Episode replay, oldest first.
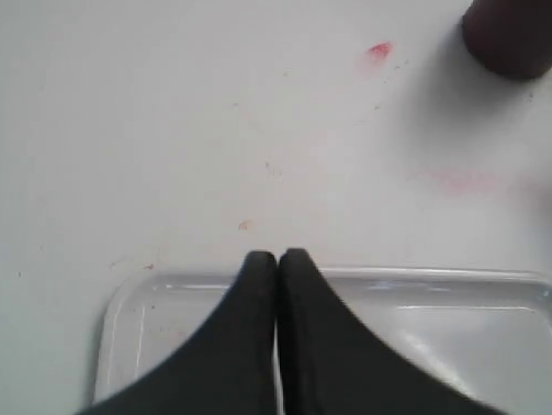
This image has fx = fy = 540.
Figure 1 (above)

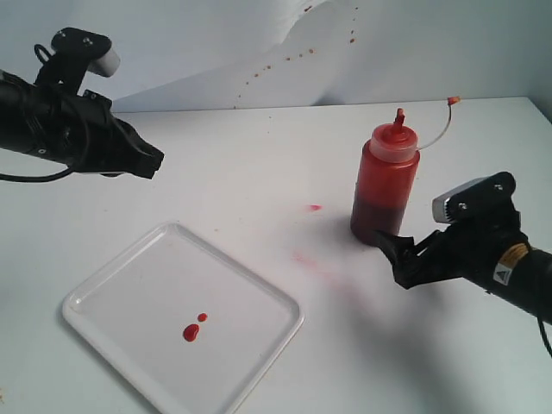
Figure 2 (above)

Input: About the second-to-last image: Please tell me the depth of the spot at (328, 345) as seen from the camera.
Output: about 3.1 inches
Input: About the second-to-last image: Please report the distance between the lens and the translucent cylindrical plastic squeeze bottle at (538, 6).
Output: about 12.0 inches
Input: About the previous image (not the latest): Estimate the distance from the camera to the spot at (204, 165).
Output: about 12.7 inches
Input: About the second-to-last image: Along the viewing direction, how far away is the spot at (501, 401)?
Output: about 11.7 inches
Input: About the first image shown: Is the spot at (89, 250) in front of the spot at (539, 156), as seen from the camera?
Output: yes
